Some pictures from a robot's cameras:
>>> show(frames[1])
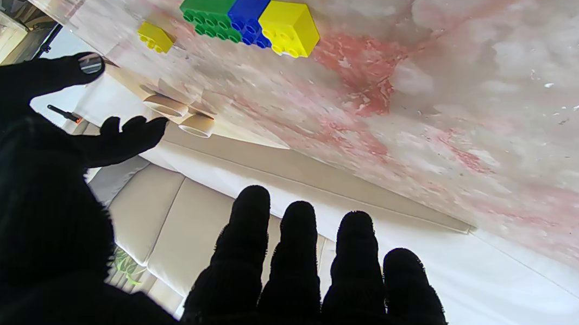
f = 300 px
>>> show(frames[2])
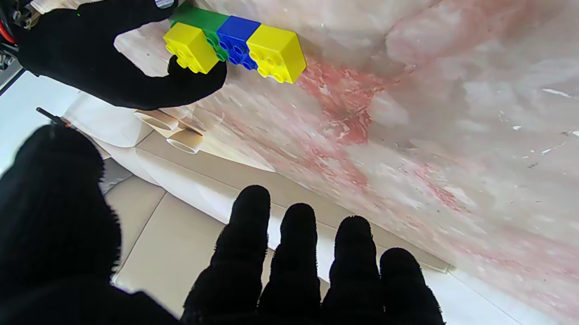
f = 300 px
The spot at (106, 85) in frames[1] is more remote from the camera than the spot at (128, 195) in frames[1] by 25.5 cm.
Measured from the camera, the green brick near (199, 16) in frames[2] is 23.5 cm away.
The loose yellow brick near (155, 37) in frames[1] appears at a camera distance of 36.9 cm.
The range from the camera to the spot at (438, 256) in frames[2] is 47.0 cm.
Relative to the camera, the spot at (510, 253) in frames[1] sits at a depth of 45.0 cm.
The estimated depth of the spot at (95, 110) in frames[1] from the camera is 96.6 cm.
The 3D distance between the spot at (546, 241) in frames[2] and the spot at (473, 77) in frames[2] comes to 18.3 cm.
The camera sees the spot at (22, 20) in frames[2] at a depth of 22.3 cm.
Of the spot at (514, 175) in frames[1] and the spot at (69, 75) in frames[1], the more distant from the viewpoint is the spot at (514, 175) in frames[1].
